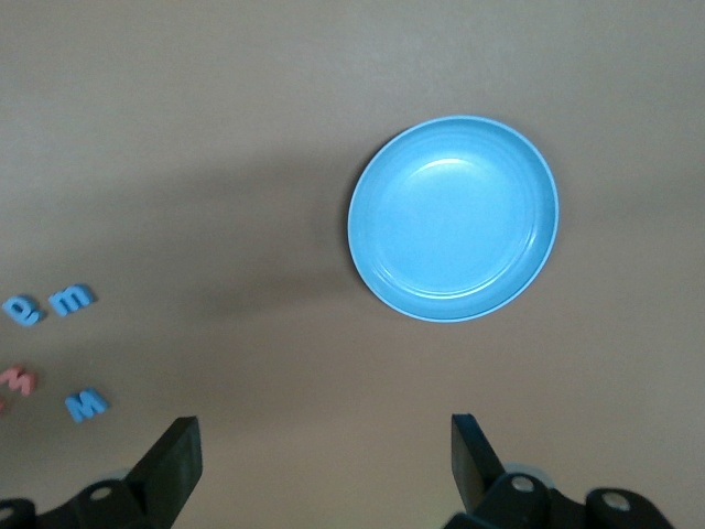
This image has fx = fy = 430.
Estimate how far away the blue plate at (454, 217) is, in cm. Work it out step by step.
Physical size ≈ 19.8 cm
Edges: (348, 218), (557, 218)
Size in the image = 557 - 348 = 209 px
Distance = focal length · physical size / size in the image = 430 · 19.8 / 209 = 40.7 cm
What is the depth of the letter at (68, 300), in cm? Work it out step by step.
Physical size ≈ 4.1 cm
Edges: (54, 307), (90, 290)
Size in the image = √((90 - 54)² + (307 - 290)²) = 40 px
Distance = focal length · physical size / size in the image = 430 · 4.1 / 40 = 44.1 cm
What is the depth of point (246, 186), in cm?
40.7
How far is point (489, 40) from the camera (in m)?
0.37
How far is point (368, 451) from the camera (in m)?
0.51
